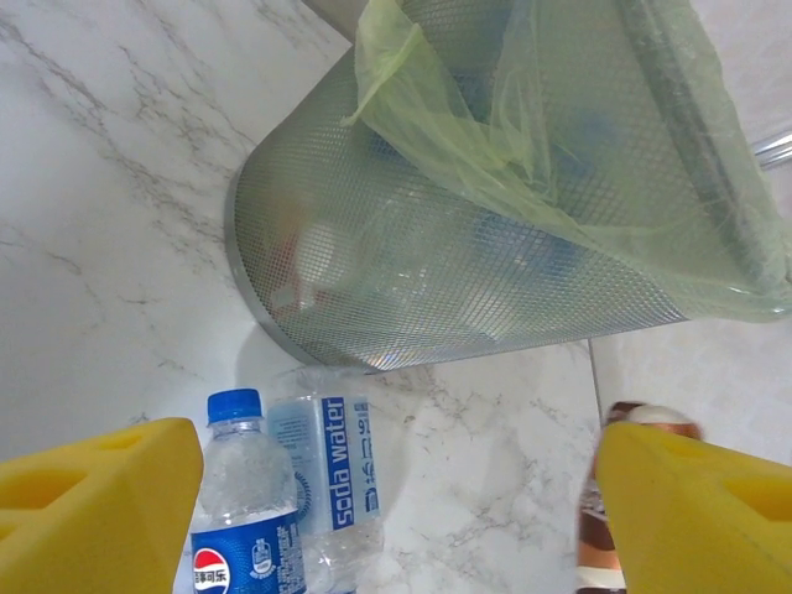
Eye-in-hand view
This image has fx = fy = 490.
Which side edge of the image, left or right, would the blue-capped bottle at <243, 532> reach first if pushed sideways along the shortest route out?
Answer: left
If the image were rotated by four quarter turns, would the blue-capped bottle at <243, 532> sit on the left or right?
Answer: left
